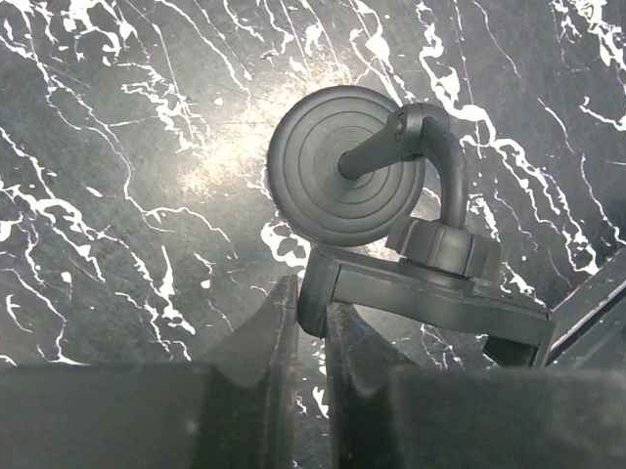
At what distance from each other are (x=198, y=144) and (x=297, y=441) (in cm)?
22.9

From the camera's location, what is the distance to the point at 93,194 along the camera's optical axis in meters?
0.28

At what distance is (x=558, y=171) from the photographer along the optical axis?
340 millimetres

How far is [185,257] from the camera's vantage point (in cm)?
29.4

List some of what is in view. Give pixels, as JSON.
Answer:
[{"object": "phone stand", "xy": [346, 166]}]

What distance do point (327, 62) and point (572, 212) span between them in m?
0.23

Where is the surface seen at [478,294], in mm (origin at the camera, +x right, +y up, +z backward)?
(47, -17, -120)

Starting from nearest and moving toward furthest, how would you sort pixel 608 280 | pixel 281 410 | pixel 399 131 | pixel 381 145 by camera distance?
pixel 281 410 < pixel 399 131 < pixel 381 145 < pixel 608 280

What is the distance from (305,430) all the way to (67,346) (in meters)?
0.18

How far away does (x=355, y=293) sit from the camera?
117 mm

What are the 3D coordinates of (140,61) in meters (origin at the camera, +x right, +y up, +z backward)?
(-0.114, 0.115, -0.282)

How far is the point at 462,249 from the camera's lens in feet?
0.40

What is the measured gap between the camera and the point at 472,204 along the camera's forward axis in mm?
329

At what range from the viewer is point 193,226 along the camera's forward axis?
0.29 metres

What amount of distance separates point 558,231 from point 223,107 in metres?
0.28

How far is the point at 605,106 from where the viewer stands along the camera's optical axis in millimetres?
344

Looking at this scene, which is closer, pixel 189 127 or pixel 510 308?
pixel 510 308

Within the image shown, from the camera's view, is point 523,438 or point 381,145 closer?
point 523,438
